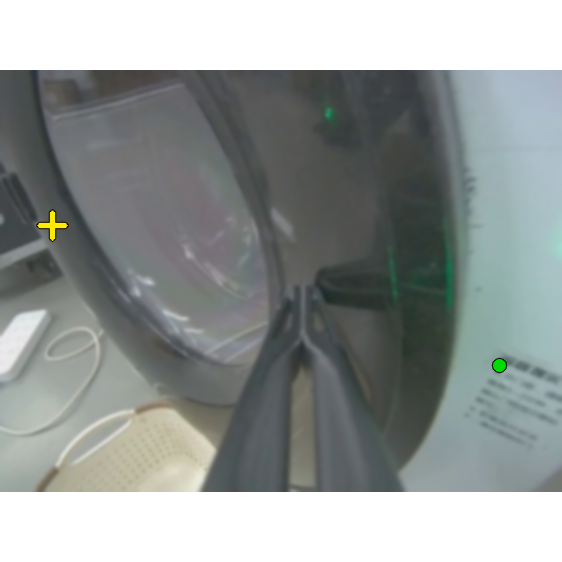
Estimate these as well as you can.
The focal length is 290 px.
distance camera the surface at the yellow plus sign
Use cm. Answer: 35.5
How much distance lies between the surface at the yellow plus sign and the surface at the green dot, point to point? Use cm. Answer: 45.1
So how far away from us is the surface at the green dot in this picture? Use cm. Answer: 10.6
